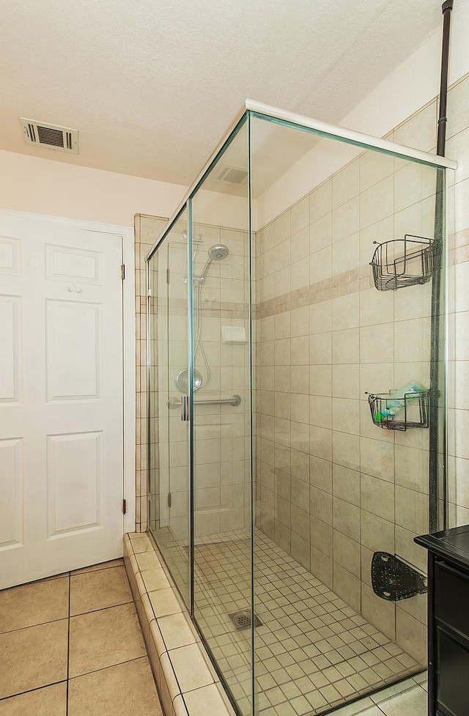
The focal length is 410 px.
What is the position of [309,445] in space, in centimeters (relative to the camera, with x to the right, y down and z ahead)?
(23, 27, 126)

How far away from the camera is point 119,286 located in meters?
2.57

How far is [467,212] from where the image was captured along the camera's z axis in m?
1.34

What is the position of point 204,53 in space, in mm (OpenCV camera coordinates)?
(-119, -1196, 1611)

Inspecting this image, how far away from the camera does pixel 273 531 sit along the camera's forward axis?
1.21 m

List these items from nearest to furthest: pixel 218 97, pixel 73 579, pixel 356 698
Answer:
pixel 356 698, pixel 218 97, pixel 73 579

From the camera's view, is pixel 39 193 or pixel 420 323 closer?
pixel 420 323

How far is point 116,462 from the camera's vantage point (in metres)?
2.56

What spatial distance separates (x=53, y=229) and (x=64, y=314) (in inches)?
19.8

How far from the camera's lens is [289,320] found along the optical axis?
4.00 ft

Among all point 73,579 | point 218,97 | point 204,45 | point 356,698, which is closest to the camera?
point 356,698

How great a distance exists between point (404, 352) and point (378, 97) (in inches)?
47.0

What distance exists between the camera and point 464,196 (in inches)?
53.3

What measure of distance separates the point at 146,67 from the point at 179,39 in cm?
21

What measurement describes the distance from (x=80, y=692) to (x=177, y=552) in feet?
2.01

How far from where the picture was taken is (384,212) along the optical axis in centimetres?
133

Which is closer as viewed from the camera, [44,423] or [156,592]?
[156,592]

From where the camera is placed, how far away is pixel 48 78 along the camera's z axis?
1.76 metres

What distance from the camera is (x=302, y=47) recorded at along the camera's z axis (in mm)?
1588

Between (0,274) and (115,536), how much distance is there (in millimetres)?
1674

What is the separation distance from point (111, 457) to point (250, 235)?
185cm

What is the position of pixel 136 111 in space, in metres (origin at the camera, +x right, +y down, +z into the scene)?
(-0.47, -1.19, 1.98)

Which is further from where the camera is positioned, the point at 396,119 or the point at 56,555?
the point at 56,555
